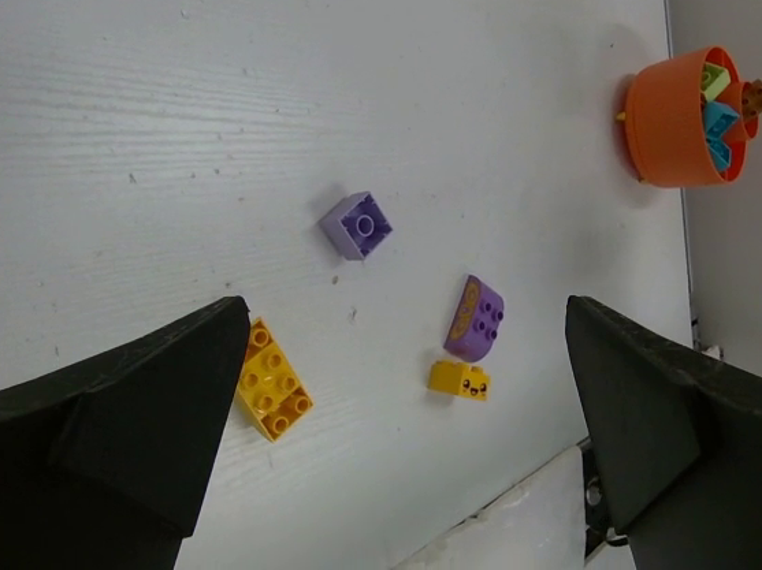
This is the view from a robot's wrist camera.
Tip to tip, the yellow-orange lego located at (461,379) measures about 43 millimeters.
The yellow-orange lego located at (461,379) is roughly 24 millimeters across.
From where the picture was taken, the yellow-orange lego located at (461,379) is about 380 millimeters away.
